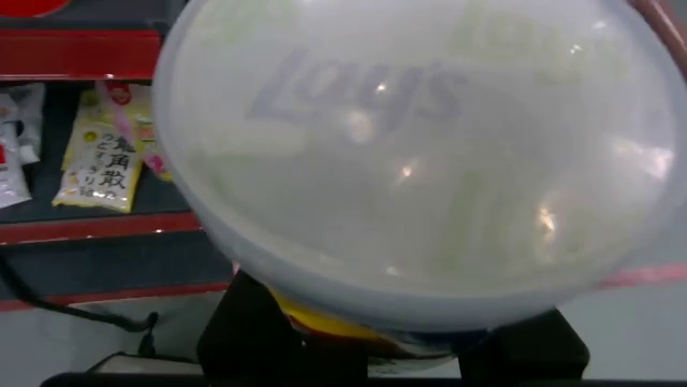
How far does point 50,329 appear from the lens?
101.1 cm

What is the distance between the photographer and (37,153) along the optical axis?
2.194 ft

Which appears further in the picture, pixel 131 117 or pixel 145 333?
pixel 145 333

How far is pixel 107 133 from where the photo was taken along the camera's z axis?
2.265 ft

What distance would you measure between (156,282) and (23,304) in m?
0.358

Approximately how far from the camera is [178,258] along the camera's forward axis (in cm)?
101.4

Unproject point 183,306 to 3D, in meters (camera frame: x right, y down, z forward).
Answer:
(-0.474, 0.331, 1.054)

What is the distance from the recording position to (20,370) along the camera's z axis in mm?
966

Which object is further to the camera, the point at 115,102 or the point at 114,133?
the point at 114,133

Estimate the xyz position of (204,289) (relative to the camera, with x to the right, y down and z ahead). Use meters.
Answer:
(-0.395, 0.270, 1.017)

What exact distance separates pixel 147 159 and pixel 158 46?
0.373 m

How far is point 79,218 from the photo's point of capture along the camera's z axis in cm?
65.0

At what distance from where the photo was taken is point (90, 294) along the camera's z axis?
980 mm

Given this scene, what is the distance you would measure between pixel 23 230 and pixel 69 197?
0.104 m

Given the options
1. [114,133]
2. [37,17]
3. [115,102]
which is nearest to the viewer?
[37,17]

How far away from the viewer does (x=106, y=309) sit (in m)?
1.037

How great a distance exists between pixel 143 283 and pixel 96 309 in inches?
7.60

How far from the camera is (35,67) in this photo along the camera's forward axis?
1.014 ft

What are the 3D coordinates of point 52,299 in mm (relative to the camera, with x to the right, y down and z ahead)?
(-794, 282, 968)

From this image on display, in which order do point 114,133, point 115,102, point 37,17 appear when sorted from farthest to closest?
point 114,133
point 115,102
point 37,17

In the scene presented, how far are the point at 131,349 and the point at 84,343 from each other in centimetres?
13.3

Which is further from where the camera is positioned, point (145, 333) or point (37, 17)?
point (145, 333)

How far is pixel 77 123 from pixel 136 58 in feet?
1.669
